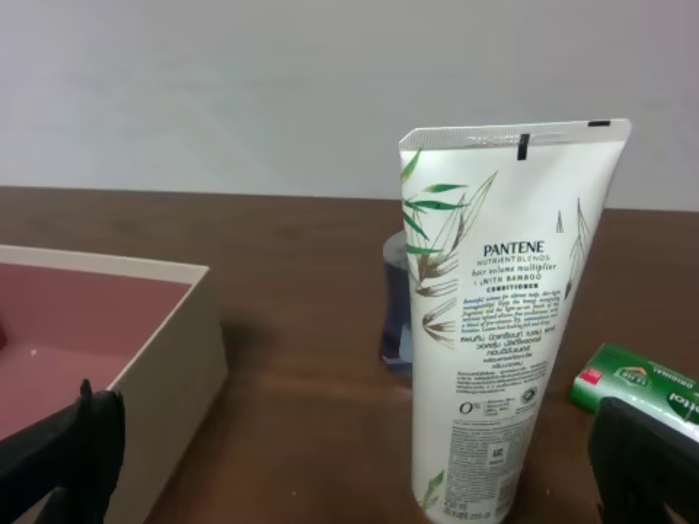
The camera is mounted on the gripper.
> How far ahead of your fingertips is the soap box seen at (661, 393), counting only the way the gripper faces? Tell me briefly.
Approx. 6.2 in.
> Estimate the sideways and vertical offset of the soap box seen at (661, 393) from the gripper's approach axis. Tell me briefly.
You'd move 7.3 in to the right and 4.8 in down.
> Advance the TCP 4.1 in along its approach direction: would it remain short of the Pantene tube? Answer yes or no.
No.
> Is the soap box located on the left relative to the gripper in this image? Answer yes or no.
No.
